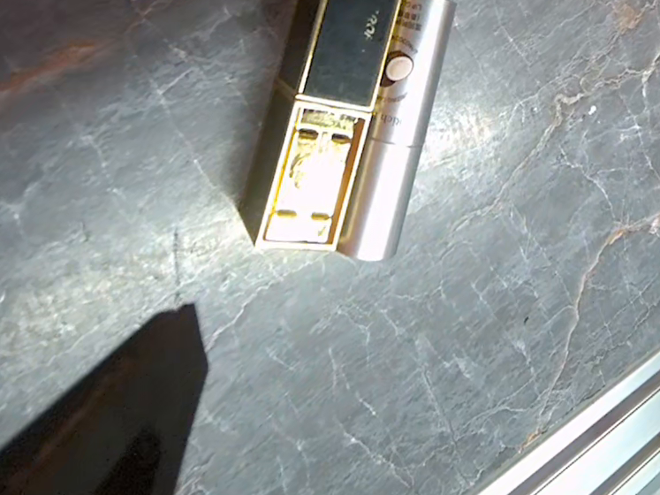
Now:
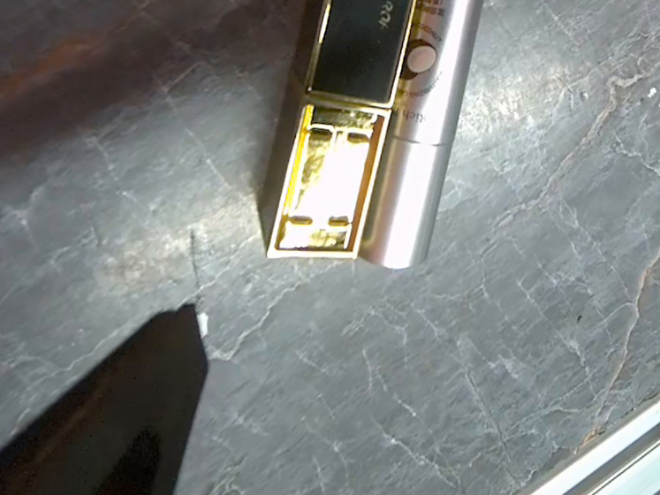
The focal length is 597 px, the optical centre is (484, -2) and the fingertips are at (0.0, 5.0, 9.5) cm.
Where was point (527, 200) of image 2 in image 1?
[483, 206]
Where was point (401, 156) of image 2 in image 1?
[378, 157]
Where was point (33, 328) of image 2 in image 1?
[15, 322]
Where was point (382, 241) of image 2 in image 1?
[357, 237]
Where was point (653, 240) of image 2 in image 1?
[592, 247]
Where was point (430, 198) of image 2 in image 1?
[401, 197]
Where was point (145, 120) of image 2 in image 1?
[139, 121]
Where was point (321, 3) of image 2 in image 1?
[313, 14]
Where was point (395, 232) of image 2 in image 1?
[369, 228]
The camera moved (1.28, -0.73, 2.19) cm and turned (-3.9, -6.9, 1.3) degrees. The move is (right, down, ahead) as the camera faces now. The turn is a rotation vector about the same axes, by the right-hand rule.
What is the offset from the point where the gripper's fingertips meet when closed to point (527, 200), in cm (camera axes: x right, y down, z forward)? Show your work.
Match in image 1: (483, 206)
Lens distortion: small
Corrected for the turn = (483, 206) rotated by (3.9, 6.9, -1.3) degrees = (559, 162)
Parallax in y = 162 - 200 = -38 px
Pixels from centre = 162 - (-2) = 164 px
Depth = (focal length × move down - pixels from centre × move ahead) / parallax = (597 × (-0.73) - 164 × 2.19) / (-38) = (-435.81 - 359.16) / (-38) = -794.97 / (-38) = 20.9 cm
Right of the camera ≈ 1.5 cm
Down from the camera ≈ 6.6 cm
From the fingertips = (right, down, depth) - fingertips = (1.5, 6.6, 20.9) - (0.0, 5.0, 9.5) = (1.5, 1.6, 11.4) cm
Between the fingers? no
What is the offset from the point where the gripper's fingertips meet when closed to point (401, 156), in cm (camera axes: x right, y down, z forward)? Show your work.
Match in image 1: (378, 157)
Lens distortion: small
Corrected for the turn = (378, 157) rotated by (3.9, 6.9, -1.3) degrees = (455, 114)
Parallax in x = 455 - 401 = 54 px
Pixels from centre = 455 - 484 = -29 px
Depth = (focal length × move right - pixels from centre × move ahead) / parallax = (597 × 1.28 - (-29) × 2.19) / 54 = (764.16 - (-63.51)) / 54 = 827.67 / 54 = 15.3 cm
Right of the camera ≈ -2.1 cm
Down from the camera ≈ 3.8 cm
From the fingertips = (right, down, depth) - fingertips = (-2.1, 3.8, 15.3) - (0.0, 5.0, 9.5) = (-2.1, -1.2, 5.8) cm
Between the fingers? no
